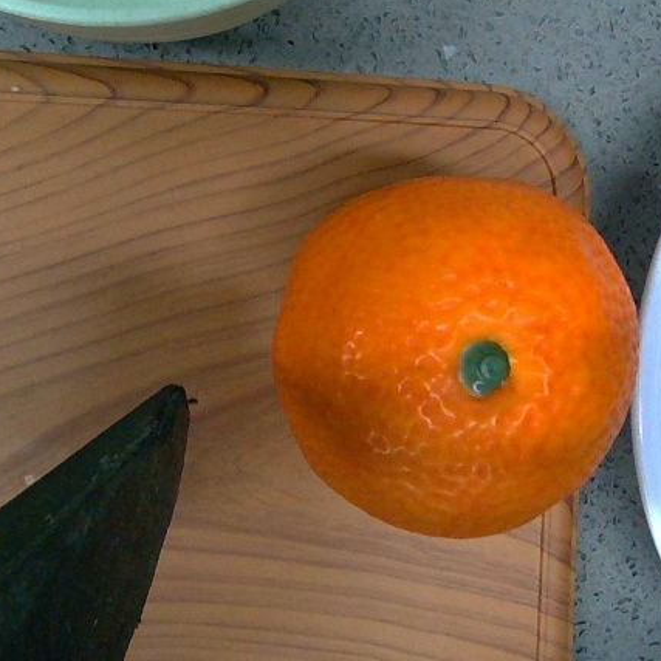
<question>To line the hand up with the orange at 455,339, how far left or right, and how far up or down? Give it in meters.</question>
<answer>0.002 m right, then 0.011 m up.</answer>
